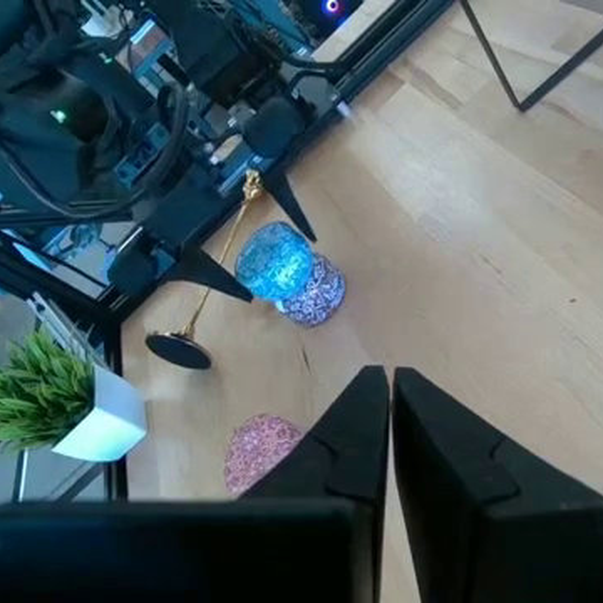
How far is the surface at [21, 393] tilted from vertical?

30 degrees.

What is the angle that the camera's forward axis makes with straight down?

53 degrees.

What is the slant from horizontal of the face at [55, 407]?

87 degrees.

